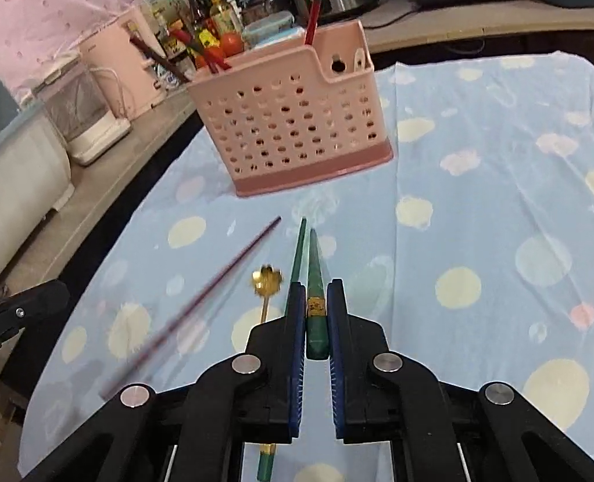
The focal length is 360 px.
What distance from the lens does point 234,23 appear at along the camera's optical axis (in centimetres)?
103.6

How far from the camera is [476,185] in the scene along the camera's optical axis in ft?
0.97

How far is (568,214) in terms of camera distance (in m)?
0.23

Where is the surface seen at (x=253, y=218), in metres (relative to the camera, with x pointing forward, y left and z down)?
(0.380, 0.046, -0.023)

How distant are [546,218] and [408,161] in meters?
0.16

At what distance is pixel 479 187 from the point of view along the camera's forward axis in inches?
11.45

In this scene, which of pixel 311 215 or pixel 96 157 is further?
pixel 96 157

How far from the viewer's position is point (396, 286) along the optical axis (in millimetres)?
261

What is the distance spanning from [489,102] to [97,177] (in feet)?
2.05

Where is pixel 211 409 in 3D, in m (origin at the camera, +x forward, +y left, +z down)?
(0.066, 0.017, 0.034)

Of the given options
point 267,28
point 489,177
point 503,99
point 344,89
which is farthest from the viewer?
point 267,28

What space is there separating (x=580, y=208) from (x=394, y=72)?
39.0 centimetres

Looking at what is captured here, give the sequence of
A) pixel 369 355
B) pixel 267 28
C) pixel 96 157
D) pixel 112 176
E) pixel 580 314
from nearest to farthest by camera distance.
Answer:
1. pixel 369 355
2. pixel 580 314
3. pixel 112 176
4. pixel 96 157
5. pixel 267 28

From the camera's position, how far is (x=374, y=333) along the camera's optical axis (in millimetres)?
94

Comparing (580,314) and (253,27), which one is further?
(253,27)

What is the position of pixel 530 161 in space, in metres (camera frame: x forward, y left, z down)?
(0.287, -0.224, -0.071)

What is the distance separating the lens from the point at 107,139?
0.65 meters

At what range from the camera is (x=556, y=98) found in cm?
33.8

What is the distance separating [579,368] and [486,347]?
6.6 centimetres

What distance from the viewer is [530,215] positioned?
25.0 cm

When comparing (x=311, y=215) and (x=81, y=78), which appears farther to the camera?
(x=81, y=78)

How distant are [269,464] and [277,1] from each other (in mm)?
1235

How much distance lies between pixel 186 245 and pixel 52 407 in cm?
24.6
